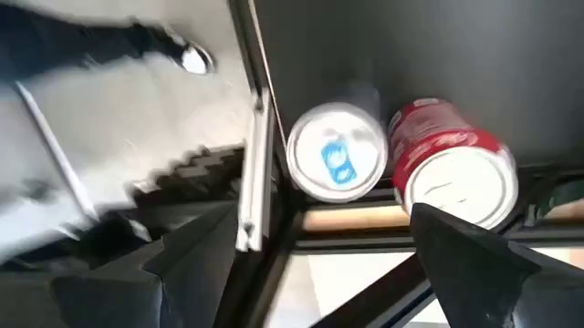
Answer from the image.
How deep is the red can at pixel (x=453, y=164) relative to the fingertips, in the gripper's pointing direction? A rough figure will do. approximately 5 cm
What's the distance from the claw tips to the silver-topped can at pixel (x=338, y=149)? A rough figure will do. approximately 8 cm
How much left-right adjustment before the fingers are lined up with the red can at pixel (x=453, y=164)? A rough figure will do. 7 cm right
